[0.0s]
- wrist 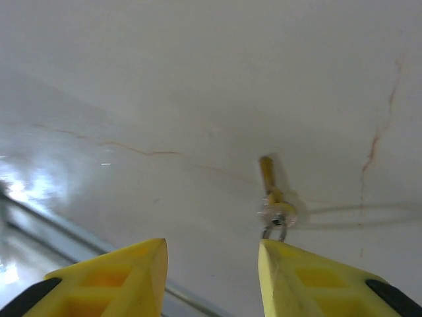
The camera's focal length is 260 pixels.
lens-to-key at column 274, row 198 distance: 0.11 m.
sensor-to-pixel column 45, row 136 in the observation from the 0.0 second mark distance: 0.15 m.
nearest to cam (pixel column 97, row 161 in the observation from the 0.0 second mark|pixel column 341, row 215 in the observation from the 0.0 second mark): Pixel column 341, row 215 in the observation from the 0.0 second mark.
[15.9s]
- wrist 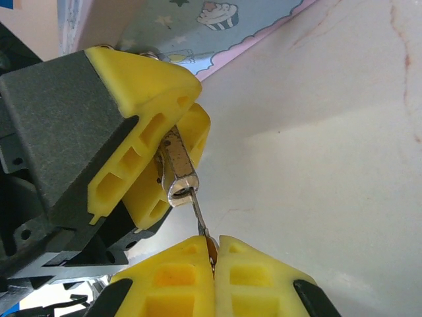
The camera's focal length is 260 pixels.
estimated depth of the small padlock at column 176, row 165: 0.09 m.
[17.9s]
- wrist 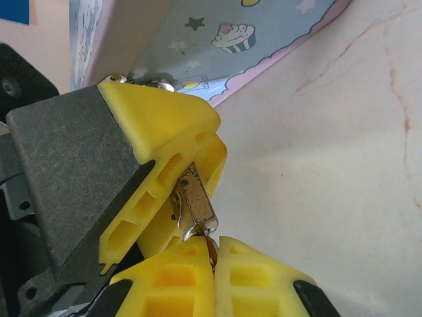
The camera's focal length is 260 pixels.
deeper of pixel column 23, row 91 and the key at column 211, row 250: Pixel column 23, row 91.
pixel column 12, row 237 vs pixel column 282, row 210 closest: Pixel column 12, row 237.
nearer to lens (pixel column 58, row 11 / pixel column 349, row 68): Pixel column 349, row 68.
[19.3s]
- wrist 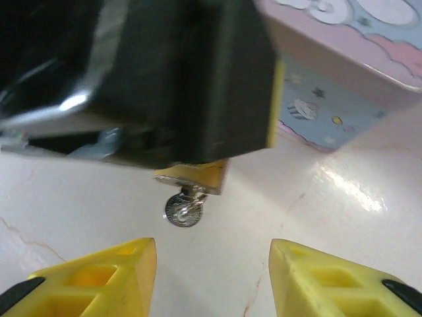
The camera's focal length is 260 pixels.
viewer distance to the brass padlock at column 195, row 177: 0.10 m.
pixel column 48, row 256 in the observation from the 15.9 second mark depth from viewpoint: 0.08 m.
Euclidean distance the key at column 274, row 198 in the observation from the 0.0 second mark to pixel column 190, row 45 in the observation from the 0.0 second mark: 0.07 m.
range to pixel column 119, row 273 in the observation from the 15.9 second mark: 0.07 m.
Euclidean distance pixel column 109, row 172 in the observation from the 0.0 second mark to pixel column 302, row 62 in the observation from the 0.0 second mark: 0.11 m.
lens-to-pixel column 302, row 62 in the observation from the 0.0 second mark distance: 0.09 m.
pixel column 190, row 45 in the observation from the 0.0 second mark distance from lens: 0.10 m.
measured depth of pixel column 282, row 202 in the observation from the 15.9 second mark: 0.12 m.
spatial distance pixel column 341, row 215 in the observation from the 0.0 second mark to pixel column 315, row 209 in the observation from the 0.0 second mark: 0.01 m.
